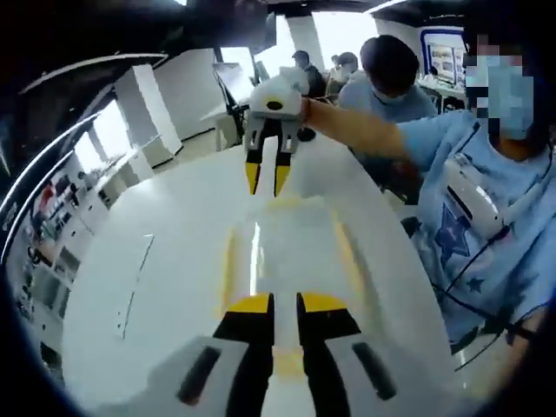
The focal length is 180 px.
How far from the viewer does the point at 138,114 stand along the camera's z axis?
2751mm

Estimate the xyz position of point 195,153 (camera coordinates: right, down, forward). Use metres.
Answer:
(-1.766, -1.101, 3.324)

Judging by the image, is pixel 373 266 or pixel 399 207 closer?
pixel 373 266

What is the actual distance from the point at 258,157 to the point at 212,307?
24.6 centimetres

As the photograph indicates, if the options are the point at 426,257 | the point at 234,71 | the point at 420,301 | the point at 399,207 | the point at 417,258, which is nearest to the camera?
the point at 420,301

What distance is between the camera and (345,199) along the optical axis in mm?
351

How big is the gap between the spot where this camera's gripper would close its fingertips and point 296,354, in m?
0.142

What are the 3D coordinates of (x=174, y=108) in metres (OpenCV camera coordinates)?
(-2.932, -2.683, 3.783)

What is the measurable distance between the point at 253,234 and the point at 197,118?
501.5 centimetres

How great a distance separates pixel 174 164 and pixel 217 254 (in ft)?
12.425

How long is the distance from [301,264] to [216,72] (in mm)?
791

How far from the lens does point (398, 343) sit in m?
0.146

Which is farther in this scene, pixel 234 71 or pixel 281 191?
pixel 234 71

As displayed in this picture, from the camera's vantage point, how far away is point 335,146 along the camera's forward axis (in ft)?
1.725

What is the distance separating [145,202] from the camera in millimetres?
576

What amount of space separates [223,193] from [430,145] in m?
0.521

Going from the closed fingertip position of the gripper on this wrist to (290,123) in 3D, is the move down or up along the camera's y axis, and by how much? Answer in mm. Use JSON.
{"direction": "up", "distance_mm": 185}

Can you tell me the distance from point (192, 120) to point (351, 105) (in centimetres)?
480.2

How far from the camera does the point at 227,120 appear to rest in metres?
2.480

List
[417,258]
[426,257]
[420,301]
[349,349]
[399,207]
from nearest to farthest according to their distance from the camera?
[349,349] → [420,301] → [417,258] → [426,257] → [399,207]

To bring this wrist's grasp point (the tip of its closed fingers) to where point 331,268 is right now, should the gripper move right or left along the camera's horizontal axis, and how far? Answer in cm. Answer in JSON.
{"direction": "right", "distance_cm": 7.4}

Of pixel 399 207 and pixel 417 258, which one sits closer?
pixel 417 258

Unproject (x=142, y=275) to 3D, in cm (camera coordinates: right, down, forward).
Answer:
(-32.5, 15.9, 31.3)

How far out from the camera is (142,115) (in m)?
2.787

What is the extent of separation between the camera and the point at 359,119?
33.0cm

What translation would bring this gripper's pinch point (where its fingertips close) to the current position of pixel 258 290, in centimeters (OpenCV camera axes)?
(-3.4, 7.4, 12.9)

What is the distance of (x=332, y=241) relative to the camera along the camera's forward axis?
0.289m
